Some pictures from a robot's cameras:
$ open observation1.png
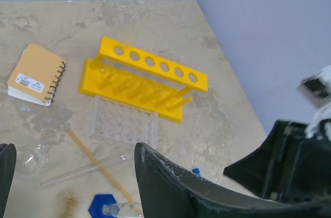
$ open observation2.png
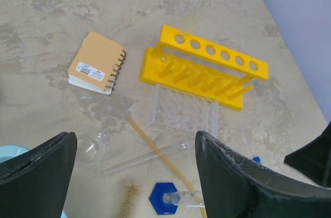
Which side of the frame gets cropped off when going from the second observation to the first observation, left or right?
left
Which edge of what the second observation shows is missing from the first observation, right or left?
left
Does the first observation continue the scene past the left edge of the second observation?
no
